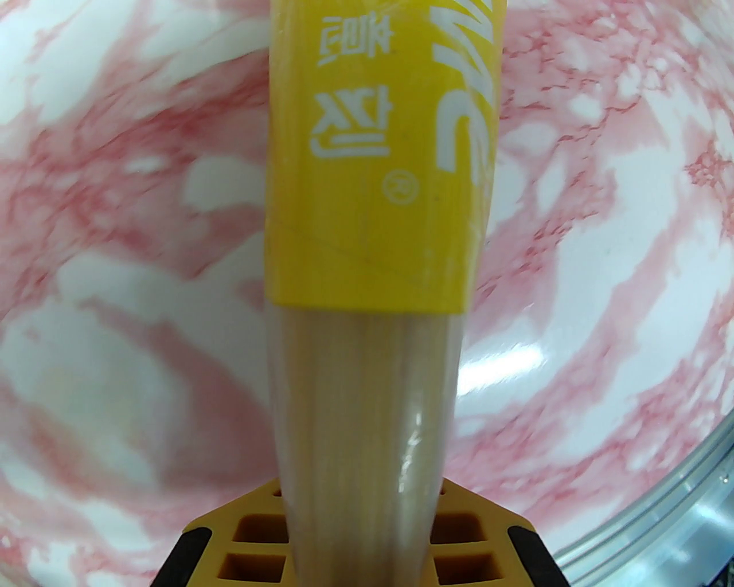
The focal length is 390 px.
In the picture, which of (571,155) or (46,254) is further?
(571,155)

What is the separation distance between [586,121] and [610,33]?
0.221ft

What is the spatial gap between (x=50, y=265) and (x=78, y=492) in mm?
91

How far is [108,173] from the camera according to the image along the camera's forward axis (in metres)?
0.099

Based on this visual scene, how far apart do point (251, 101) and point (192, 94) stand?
0.066 feet

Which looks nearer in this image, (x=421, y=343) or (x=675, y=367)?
(x=421, y=343)

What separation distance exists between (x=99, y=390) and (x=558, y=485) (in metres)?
0.186

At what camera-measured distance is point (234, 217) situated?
0.107 m

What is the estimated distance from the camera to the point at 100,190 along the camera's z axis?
0.099 m

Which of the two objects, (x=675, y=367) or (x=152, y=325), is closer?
(x=152, y=325)

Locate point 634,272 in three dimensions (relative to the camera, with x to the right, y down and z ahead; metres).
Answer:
(0.117, -0.010, 0.130)

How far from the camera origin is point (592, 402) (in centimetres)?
13.3

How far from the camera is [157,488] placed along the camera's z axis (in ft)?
0.367

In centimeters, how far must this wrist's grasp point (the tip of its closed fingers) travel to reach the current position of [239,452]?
4.0

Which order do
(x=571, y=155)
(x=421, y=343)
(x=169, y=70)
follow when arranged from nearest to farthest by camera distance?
1. (x=421, y=343)
2. (x=169, y=70)
3. (x=571, y=155)

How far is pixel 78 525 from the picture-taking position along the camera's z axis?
0.355ft

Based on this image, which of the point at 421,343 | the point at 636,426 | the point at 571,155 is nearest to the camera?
the point at 421,343

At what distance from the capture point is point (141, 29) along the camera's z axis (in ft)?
0.306

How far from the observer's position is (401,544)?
4.7cm

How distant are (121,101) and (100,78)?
0.055 ft

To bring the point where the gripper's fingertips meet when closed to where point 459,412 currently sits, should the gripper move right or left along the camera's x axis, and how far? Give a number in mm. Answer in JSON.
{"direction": "right", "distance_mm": 40}

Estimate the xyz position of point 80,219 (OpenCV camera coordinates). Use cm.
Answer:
(-8.9, -2.5, 9.9)

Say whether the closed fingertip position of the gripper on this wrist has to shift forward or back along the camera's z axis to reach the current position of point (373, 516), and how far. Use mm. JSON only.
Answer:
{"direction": "back", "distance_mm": 46}

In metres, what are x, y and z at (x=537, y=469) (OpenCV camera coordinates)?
(0.074, 0.071, 0.133)

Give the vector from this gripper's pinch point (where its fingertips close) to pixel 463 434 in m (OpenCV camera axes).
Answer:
(0.042, 0.003, 0.033)

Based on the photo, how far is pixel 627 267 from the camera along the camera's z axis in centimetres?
12.9
